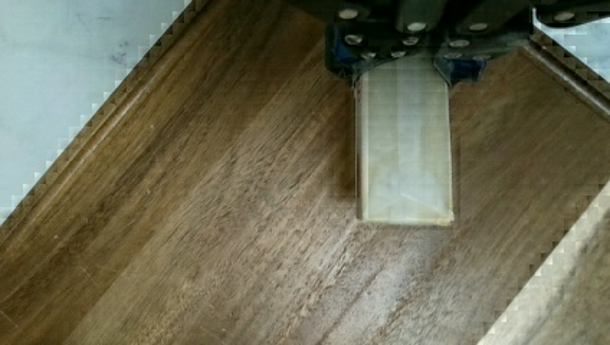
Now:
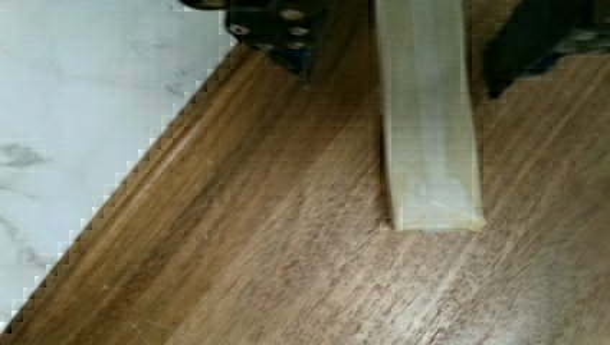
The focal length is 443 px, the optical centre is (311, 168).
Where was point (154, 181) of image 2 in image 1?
[100, 142]
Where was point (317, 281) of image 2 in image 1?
[246, 228]
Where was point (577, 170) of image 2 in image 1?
[458, 137]
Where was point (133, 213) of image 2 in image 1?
[80, 171]
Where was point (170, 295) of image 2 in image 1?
[116, 242]
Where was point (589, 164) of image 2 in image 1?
[467, 132]
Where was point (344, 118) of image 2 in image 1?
[272, 90]
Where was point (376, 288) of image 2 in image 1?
[296, 233]
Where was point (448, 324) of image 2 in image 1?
[353, 260]
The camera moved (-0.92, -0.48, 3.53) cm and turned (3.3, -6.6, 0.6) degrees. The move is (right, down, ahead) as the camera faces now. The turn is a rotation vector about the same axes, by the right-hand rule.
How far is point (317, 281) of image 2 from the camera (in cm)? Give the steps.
Same point in image 1: (246, 228)
Lens distortion: small
Without the rotation = (246, 228) rotated by (-3.3, 6.6, -0.6) degrees = (298, 254)
Shift in y = 254 - 281 = -27 px
Pixels from centre = 254 - 168 = 86 px
Depth = (focal length * move down - pixels from centre * move ahead) / shift = (443 * (-0.48) - 86 * 3.53) / (-27) = (-212.64 - 303.58) / (-27) = -516.22 / (-27) = 19.1 cm
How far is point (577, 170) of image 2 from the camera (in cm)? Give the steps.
Same point in image 1: (458, 137)
Lens distortion: small
Without the rotation = (458, 137) rotated by (-3.3, 6.6, -0.6) degrees = (516, 160)
Shift in x = 516 - 577 = -61 px
Pixels from centre = 516 - 311 = 205 px
Depth = (focal length * move right - pixels from centre * move ahead) / shift = (443 * (-0.92) - 205 * 3.53) / (-61) = (-407.56 - 723.65) / (-61) = -1131.21 / (-61) = 18.5 cm
